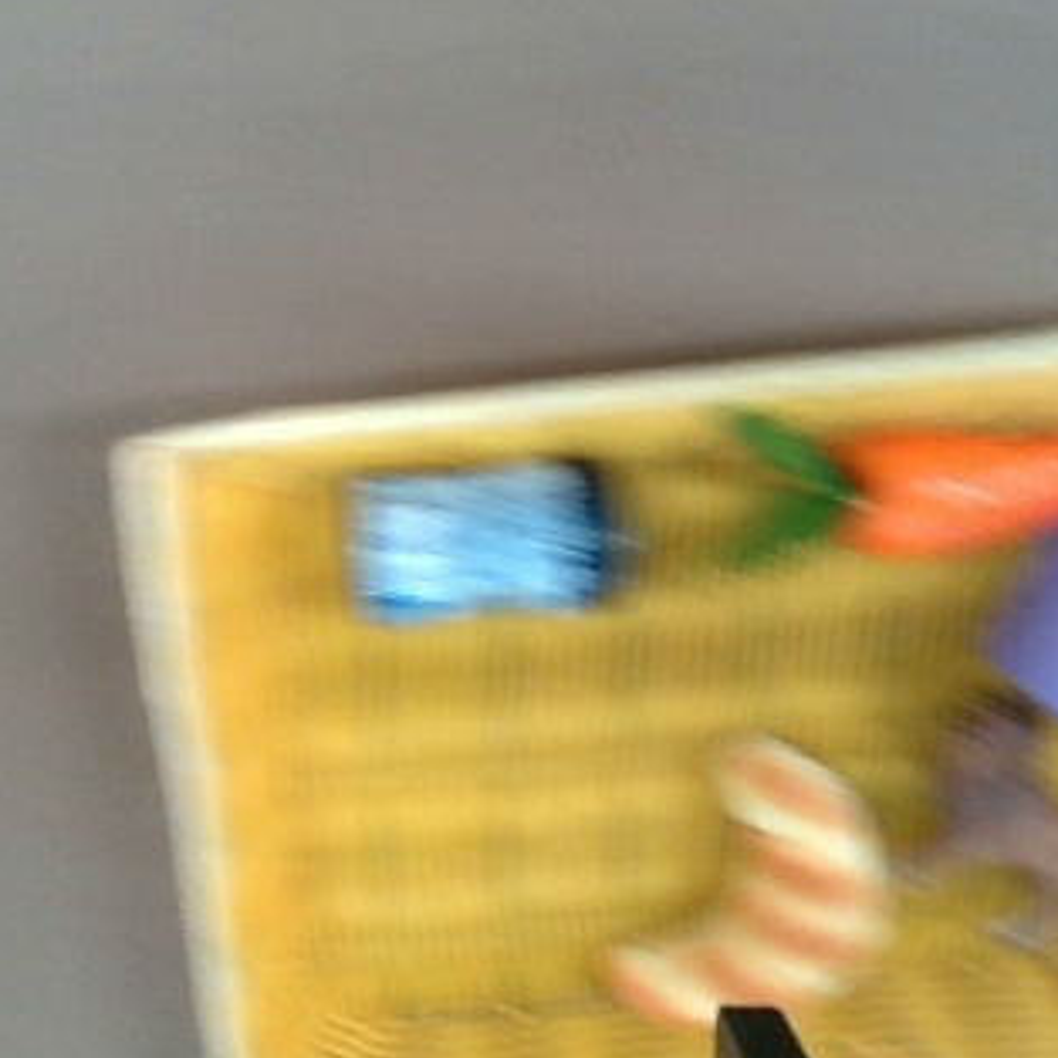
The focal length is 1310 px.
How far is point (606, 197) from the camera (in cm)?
40.5
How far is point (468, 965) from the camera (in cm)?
48.7
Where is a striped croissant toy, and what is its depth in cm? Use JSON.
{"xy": [802, 917], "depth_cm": 45.2}
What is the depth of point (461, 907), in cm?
47.8
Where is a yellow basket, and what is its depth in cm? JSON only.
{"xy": [427, 816], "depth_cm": 46.4}
